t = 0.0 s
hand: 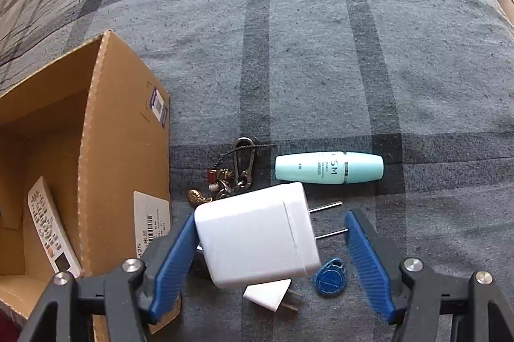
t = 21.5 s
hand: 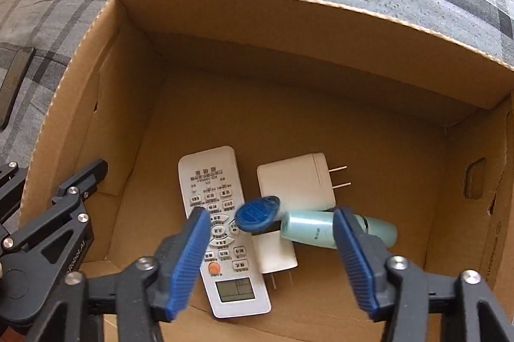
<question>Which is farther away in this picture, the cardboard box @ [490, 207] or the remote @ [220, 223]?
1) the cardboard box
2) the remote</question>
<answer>2) the remote</answer>
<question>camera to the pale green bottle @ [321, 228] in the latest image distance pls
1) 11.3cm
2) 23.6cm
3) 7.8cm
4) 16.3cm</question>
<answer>4) 16.3cm</answer>
